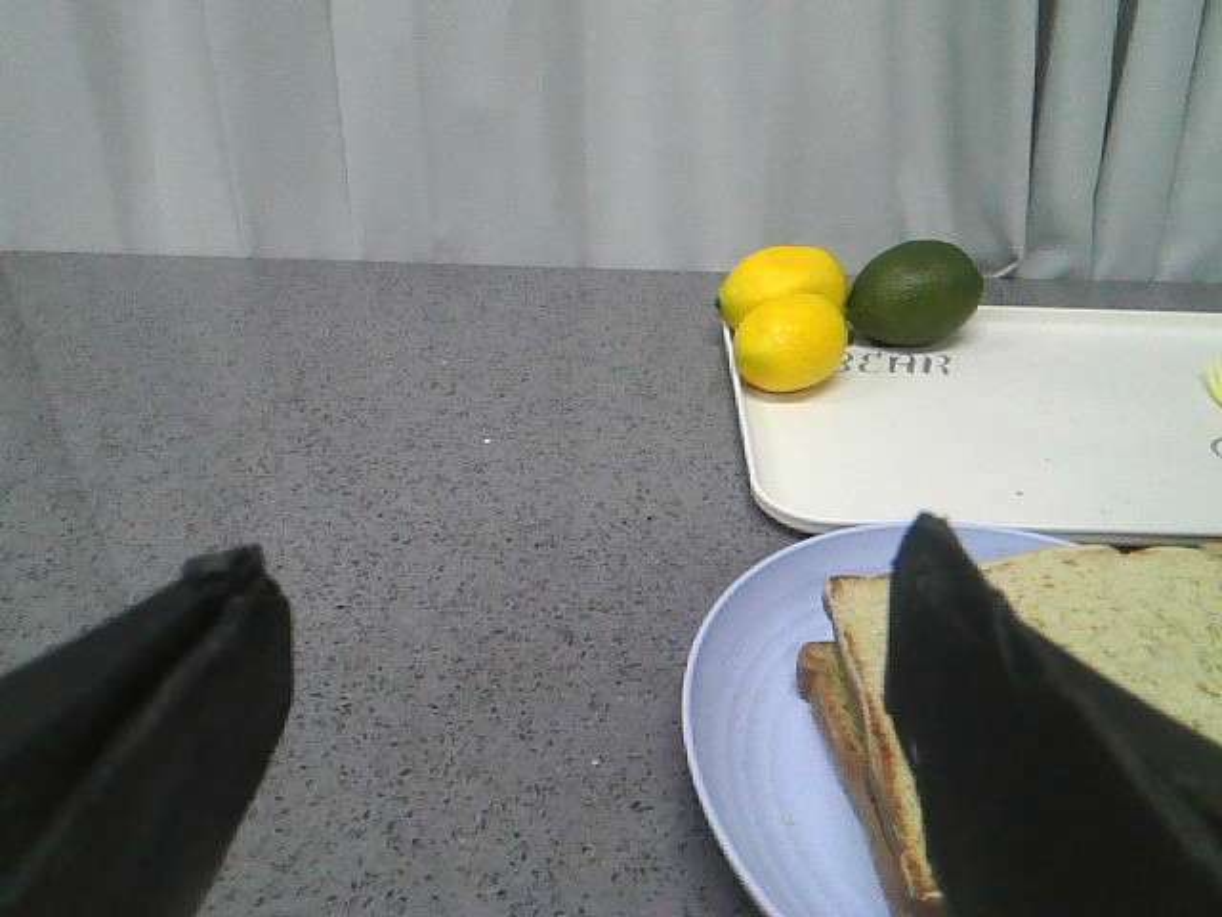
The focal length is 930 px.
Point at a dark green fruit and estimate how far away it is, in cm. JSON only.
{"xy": [917, 291], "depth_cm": 58.6}
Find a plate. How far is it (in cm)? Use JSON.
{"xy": [764, 726], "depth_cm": 33.1}
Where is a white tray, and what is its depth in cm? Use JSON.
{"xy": [1032, 409], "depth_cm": 54.7}
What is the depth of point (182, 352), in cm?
60.3
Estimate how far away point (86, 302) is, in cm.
66.9
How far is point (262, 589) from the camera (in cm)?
9.2
